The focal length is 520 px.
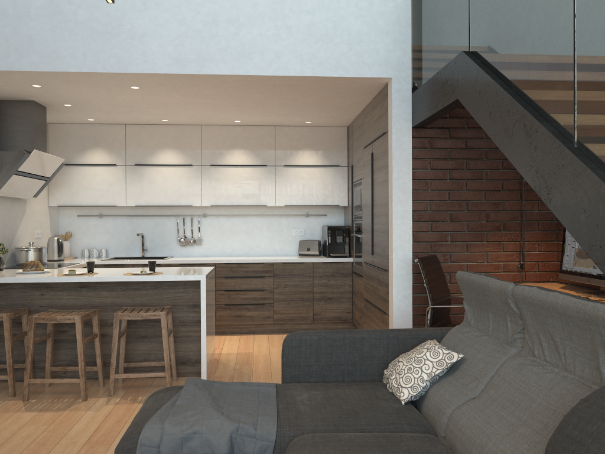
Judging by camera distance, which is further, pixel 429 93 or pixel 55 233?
pixel 55 233

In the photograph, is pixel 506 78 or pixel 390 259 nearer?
pixel 506 78

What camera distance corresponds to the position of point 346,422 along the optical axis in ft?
7.26

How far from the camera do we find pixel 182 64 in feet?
13.2

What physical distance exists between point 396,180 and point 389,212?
272 millimetres

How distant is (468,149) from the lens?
423cm

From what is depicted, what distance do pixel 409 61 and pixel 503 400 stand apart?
2927 mm

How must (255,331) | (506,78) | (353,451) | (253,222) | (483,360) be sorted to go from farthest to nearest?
(253,222) > (255,331) > (506,78) > (483,360) > (353,451)

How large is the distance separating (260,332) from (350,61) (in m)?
3.20

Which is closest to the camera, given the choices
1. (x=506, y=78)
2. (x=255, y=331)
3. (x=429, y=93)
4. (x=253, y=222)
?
(x=506, y=78)

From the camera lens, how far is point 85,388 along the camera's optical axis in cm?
370

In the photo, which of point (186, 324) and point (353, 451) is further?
point (186, 324)

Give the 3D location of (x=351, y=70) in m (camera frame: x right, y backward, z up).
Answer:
(0.38, -4.14, 1.24)

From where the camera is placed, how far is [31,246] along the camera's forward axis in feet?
16.6

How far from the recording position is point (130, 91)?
455 cm

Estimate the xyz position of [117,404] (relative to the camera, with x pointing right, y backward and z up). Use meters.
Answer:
(-1.28, -3.63, -1.23)

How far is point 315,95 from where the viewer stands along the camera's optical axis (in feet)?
15.5

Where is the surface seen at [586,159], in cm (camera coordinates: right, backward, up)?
(108, -200, 26)

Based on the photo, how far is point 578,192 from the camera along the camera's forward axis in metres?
2.00

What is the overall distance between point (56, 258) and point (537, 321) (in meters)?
5.04

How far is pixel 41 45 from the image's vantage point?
3.94 meters

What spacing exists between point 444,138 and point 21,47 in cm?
332

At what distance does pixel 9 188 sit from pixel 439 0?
398 centimetres
